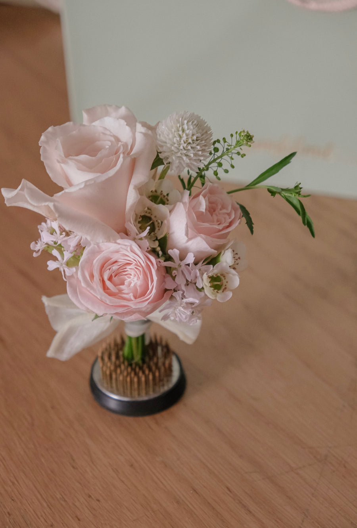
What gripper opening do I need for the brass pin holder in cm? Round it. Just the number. 6
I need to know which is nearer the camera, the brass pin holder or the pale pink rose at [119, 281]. pale pink rose
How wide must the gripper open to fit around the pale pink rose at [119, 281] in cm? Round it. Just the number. 5
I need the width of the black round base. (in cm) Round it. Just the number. 5
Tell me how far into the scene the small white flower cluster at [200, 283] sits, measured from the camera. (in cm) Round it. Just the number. 40
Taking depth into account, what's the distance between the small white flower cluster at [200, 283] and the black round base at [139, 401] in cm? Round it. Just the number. 11
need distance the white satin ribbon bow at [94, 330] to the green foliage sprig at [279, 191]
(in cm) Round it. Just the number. 14
